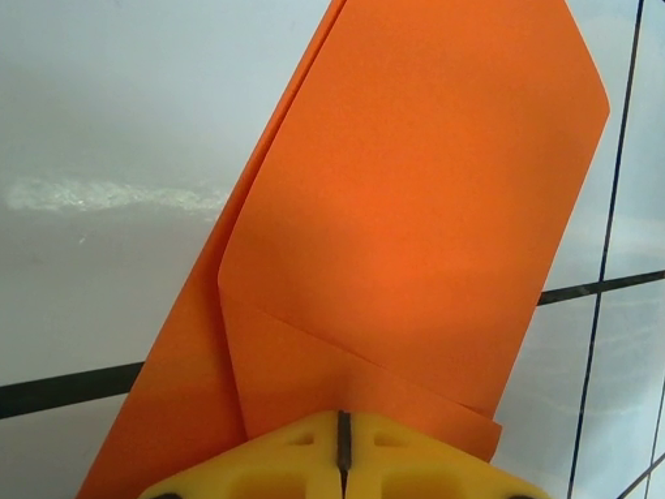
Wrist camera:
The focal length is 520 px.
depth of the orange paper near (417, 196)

10 cm

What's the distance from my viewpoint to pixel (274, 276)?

8 cm

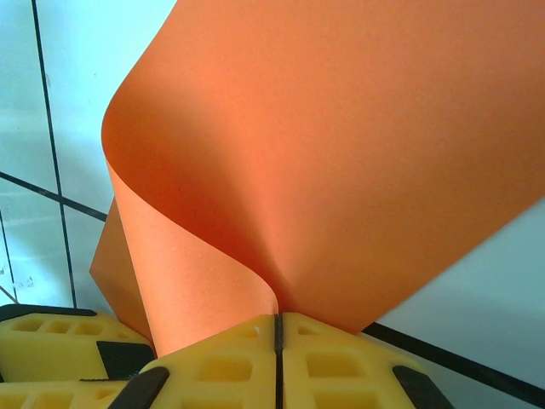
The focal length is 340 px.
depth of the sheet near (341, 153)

7 cm

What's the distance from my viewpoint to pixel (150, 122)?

10 cm

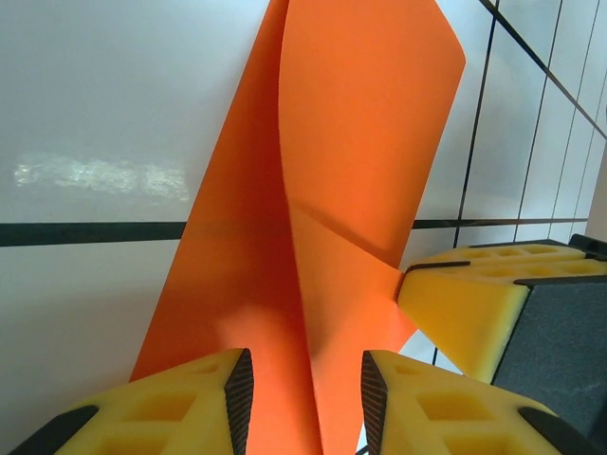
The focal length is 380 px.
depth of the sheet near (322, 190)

11 cm

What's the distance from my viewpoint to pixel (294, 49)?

10 cm

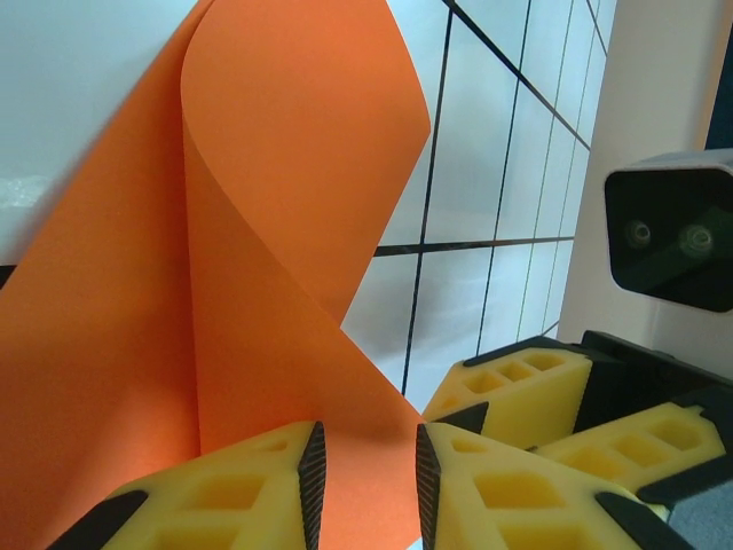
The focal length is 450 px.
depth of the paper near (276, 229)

12 cm

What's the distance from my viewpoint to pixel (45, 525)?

9 cm

